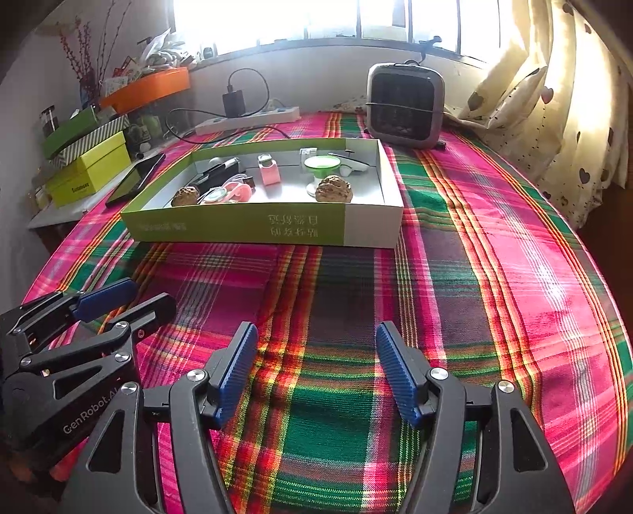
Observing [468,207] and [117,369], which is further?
[468,207]

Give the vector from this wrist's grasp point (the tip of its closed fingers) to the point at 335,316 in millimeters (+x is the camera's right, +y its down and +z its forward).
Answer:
(10, -8, 3)

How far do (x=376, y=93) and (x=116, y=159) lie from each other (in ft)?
1.854

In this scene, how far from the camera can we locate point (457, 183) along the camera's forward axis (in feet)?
0.790

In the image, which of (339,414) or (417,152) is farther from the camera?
(417,152)

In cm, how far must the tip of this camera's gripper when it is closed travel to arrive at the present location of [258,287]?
4.8

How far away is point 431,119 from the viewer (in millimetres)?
266

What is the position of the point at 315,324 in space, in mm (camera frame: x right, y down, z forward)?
(0, 32, 130)

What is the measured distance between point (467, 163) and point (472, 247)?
213mm

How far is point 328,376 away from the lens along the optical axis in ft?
0.355

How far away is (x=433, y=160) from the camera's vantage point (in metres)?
0.284

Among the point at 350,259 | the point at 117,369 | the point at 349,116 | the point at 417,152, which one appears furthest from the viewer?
the point at 349,116

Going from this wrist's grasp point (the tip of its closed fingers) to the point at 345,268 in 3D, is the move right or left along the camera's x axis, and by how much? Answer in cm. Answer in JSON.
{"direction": "right", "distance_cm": 1.9}

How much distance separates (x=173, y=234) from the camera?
0.180 meters

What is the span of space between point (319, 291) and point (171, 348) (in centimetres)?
9.7

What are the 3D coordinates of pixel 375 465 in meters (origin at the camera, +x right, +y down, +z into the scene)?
(0.026, 0.085, 0.076)

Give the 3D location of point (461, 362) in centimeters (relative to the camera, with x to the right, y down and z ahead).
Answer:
(7.8, 5.1, 10.4)

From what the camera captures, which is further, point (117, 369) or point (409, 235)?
point (409, 235)

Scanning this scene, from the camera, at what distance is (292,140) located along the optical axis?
0.815 feet

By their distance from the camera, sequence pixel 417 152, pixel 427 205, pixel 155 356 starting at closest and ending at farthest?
pixel 155 356, pixel 427 205, pixel 417 152

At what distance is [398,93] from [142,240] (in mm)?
367

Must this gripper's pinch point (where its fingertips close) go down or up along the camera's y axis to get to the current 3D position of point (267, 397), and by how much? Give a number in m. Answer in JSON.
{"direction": "down", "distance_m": 0.026}

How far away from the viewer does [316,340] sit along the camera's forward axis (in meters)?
0.123

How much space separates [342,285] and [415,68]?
32.2 cm

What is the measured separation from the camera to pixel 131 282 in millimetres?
143

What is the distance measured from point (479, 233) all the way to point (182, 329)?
238 mm

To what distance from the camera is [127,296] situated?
13.9cm
